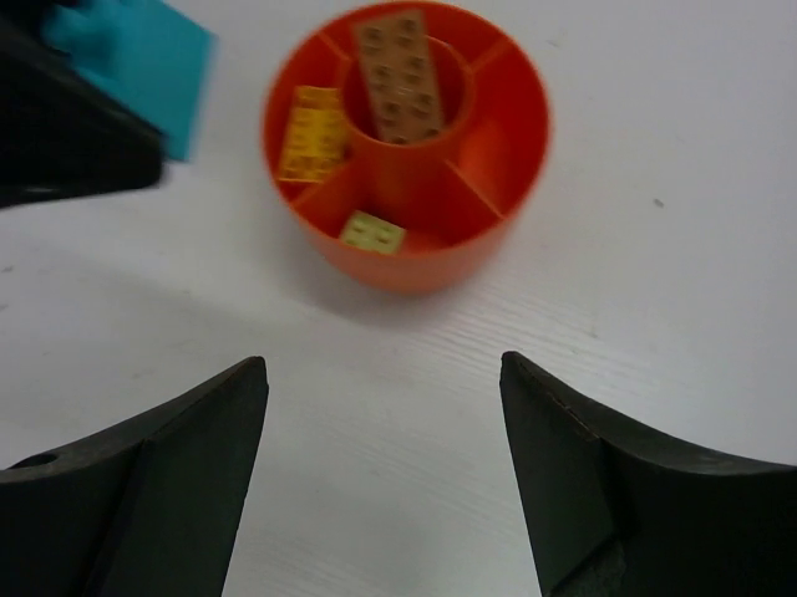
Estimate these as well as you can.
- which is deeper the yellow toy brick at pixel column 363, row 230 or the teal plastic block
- The yellow toy brick
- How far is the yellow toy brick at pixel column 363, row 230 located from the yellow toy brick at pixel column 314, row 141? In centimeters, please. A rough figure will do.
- About 6 centimetres
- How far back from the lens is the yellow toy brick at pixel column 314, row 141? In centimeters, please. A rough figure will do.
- About 26 centimetres
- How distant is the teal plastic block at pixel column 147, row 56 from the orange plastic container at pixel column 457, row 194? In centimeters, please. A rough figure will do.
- About 17 centimetres
